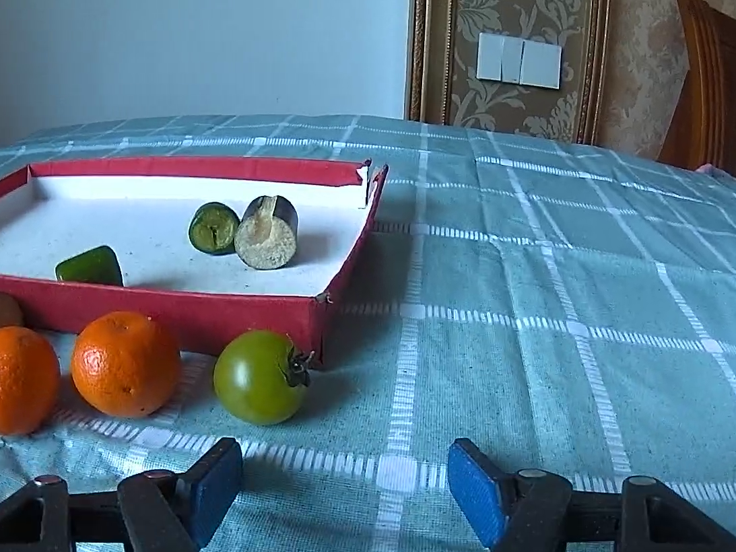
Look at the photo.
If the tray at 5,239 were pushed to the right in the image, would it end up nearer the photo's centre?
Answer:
Yes
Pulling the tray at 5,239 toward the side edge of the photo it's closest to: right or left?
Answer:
Left
